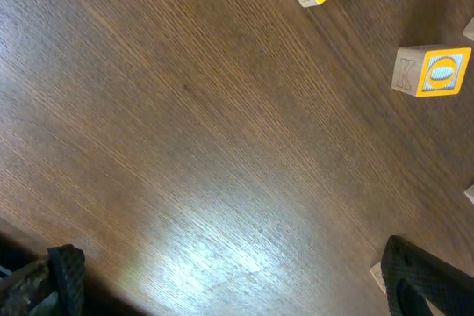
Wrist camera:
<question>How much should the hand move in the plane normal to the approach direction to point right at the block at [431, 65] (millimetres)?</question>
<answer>Right by 137 millimetres; up by 45 millimetres.</answer>
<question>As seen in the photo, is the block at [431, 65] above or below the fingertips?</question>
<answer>Above.</answer>
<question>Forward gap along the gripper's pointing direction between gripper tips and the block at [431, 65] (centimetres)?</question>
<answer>12.4 centimetres.</answer>
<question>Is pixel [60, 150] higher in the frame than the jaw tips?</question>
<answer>Yes.</answer>
